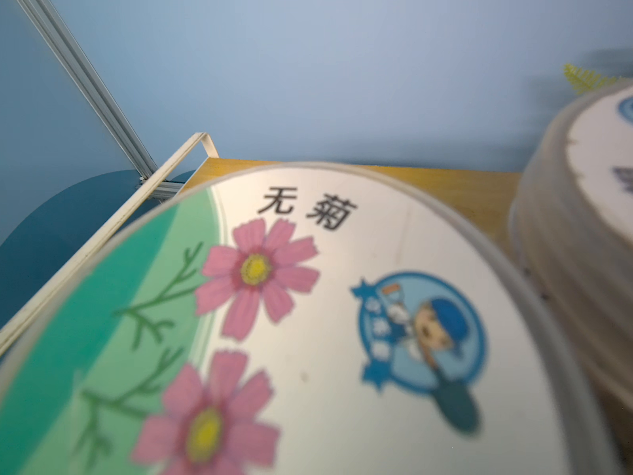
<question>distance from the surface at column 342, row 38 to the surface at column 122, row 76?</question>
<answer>Approximately 442 millimeters.</answer>
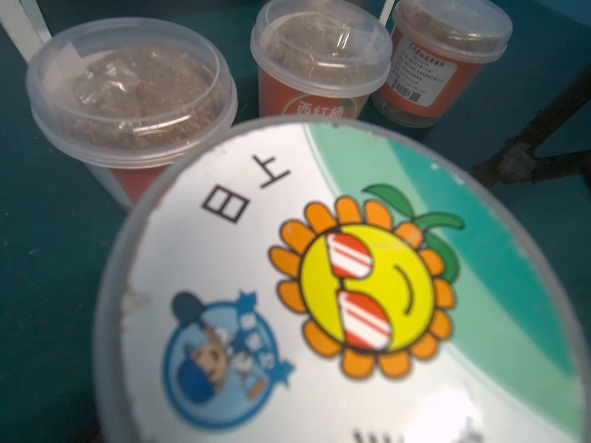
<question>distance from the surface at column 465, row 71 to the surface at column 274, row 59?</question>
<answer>Approximately 132 millimeters.</answer>
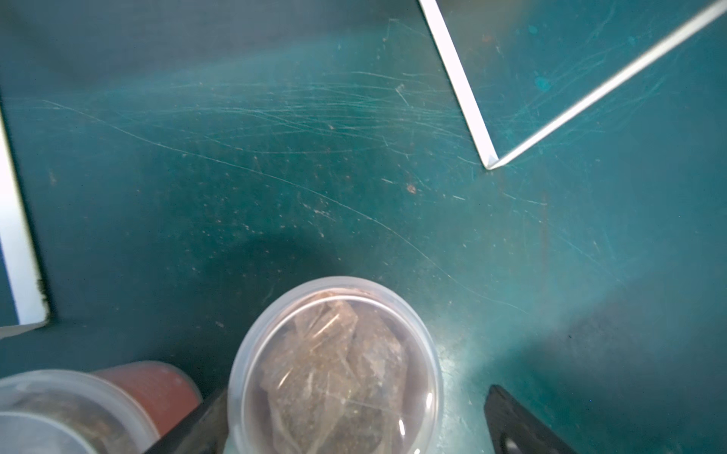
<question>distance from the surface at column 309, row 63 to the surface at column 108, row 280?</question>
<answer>Approximately 170 millimeters.</answer>
